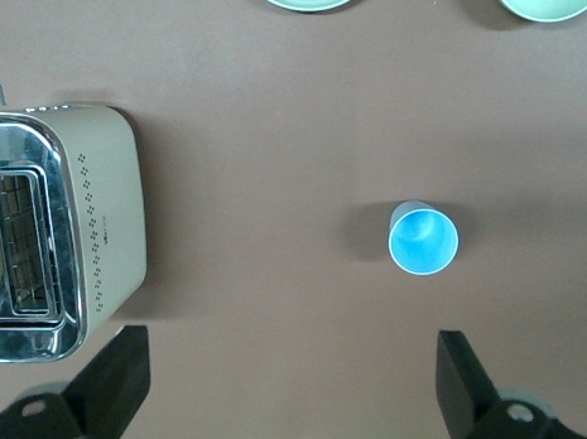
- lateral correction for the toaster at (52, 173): Left.
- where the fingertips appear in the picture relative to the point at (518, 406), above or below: Above.
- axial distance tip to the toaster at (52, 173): 293 mm.
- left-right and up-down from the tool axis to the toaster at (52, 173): Left 244 mm / up 35 mm.
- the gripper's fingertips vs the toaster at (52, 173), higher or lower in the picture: Lower.
